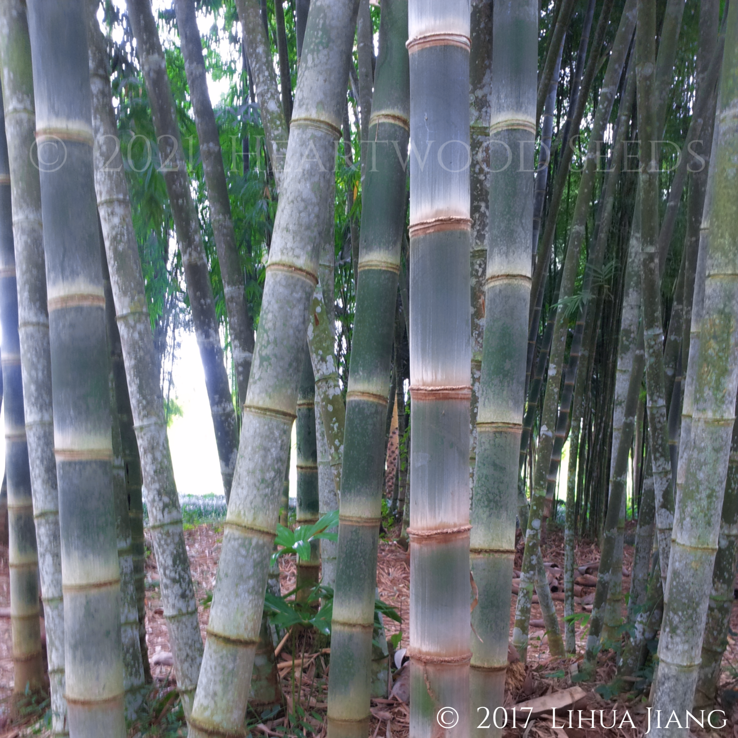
How long is the bamboo node ring near (x=438, y=41) in actual size, in metres? Number only.
0.14
Say the depth of the bamboo node ring near (x=438, y=41). Give it in metres. Number only.
2.10
